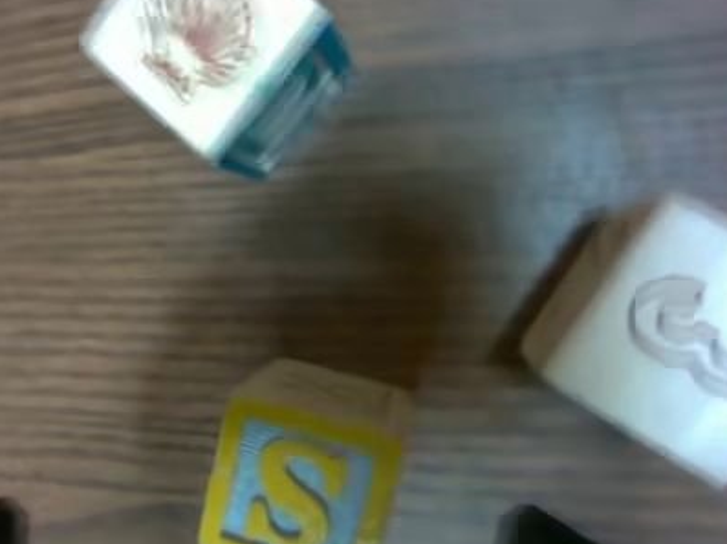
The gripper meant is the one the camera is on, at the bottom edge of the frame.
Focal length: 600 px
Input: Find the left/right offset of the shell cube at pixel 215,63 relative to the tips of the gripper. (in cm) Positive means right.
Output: -1.0
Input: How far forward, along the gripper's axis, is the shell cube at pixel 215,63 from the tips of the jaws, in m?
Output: 0.033
